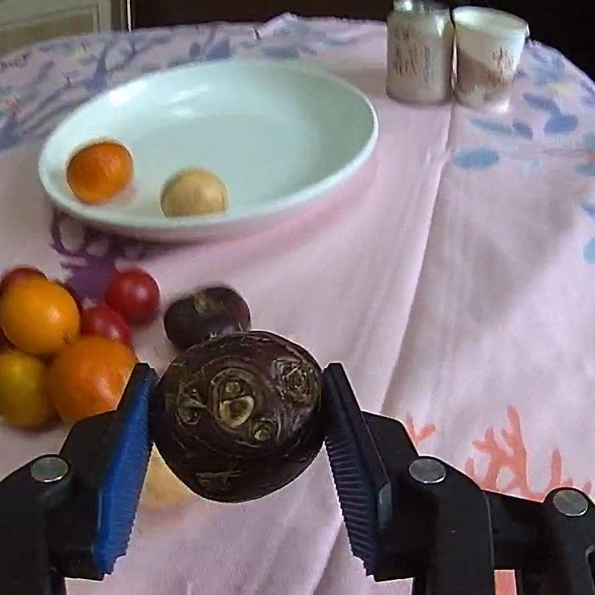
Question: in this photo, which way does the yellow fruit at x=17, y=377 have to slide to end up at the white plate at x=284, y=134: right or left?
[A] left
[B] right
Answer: B

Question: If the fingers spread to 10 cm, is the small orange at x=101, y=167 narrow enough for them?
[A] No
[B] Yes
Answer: B

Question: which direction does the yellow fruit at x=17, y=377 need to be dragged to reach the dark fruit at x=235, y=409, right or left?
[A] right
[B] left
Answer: A

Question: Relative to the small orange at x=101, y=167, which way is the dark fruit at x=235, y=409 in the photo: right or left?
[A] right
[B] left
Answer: A

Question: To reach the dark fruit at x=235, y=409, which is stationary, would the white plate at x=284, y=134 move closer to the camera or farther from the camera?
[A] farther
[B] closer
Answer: B

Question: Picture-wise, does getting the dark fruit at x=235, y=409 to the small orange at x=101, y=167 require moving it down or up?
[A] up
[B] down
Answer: A

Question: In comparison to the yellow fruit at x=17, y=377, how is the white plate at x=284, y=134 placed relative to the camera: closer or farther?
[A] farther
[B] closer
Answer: A

